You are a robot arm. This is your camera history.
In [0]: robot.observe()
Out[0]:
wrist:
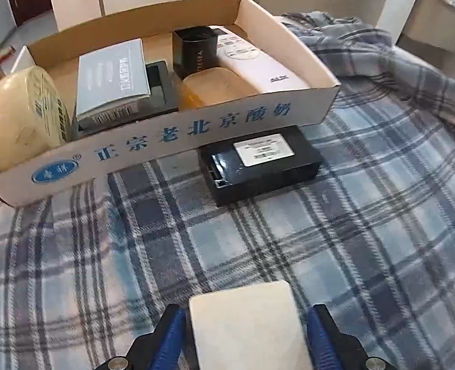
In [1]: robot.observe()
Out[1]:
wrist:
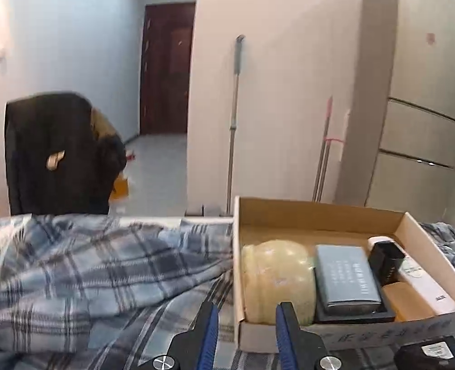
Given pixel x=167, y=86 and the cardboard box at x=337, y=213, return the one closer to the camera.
The cardboard box at x=337, y=213
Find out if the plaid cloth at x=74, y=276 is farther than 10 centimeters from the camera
Yes
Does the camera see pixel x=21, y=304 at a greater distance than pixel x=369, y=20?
No
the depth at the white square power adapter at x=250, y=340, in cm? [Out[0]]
9.8 centimeters
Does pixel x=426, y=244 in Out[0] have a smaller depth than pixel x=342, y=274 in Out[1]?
Yes
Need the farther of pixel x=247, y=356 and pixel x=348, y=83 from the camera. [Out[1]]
Pixel x=348, y=83
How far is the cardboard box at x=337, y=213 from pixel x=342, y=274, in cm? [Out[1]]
14.1 centimeters
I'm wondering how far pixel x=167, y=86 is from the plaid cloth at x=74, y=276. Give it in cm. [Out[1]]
423.1 centimeters
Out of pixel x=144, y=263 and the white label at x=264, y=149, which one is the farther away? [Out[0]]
The white label at x=264, y=149
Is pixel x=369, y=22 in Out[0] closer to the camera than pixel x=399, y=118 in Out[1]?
No
